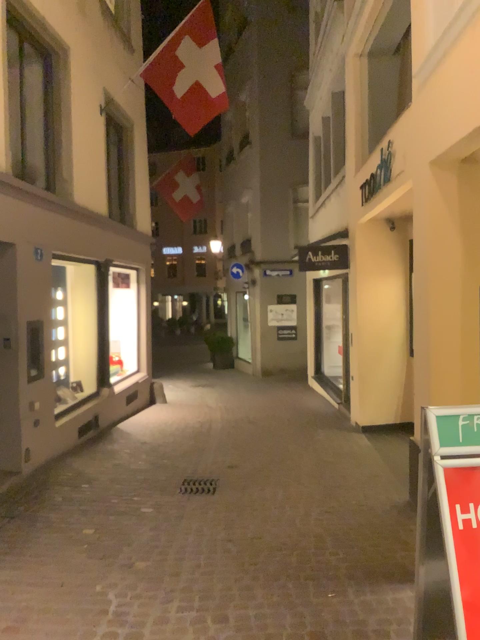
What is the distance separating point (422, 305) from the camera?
4.24 metres

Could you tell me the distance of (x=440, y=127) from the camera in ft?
11.8

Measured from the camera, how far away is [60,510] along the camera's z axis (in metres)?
4.43

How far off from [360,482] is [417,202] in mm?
2553

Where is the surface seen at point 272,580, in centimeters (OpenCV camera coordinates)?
(20, 161, 323)

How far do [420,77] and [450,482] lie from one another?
3.27m

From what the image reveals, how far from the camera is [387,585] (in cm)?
310

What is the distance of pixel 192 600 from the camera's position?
304 cm

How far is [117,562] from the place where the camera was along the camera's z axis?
349 centimetres

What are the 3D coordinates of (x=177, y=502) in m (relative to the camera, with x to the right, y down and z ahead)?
(-0.53, 1.63, 4.61)

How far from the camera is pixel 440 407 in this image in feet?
6.98

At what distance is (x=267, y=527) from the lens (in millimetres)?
4023

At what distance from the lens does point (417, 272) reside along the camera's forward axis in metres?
4.25

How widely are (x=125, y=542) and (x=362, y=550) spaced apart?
5.39 ft

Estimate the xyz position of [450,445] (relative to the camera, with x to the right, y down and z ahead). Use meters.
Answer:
(0.80, 0.50, 2.04)
